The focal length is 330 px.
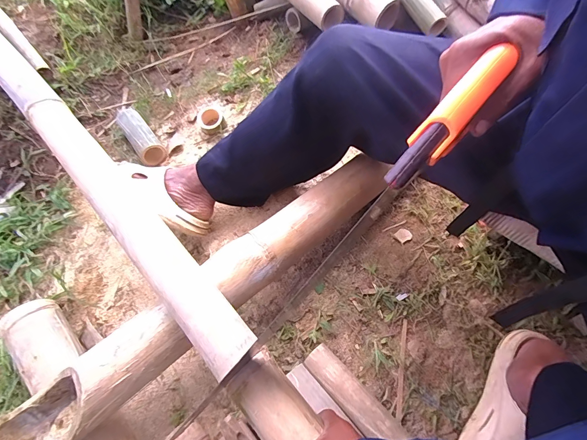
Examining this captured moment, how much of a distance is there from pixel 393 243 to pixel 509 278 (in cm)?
21.1

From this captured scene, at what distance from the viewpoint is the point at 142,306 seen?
0.64 meters

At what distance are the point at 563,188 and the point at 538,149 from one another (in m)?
0.03

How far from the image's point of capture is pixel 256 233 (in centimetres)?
55.1

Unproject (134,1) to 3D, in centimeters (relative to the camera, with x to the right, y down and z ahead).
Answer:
(-44.6, -61.1, 92.0)

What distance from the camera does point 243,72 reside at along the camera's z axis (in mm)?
871

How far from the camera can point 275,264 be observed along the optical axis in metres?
0.53

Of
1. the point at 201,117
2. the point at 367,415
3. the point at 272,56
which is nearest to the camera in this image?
the point at 367,415

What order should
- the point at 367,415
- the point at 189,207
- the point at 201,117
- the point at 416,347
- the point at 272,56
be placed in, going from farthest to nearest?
the point at 272,56 → the point at 201,117 → the point at 189,207 → the point at 416,347 → the point at 367,415

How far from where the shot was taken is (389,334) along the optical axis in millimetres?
572

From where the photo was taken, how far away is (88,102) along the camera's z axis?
0.93 meters

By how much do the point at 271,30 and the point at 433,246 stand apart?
74.6 centimetres

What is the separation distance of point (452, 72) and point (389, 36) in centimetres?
20.4

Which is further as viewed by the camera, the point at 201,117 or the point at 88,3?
the point at 88,3

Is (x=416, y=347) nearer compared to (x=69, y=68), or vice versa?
(x=416, y=347)

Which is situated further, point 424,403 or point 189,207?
point 189,207

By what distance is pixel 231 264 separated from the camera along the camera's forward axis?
0.51 meters

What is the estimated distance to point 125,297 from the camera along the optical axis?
64.9cm

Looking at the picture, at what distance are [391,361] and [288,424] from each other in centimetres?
26.9

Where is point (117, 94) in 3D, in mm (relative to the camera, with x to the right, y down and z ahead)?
(-508, -362, 948)

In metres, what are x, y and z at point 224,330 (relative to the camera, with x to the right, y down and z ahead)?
(-0.086, 0.137, 0.407)

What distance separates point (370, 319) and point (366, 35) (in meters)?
0.46

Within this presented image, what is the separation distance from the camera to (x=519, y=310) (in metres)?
0.42
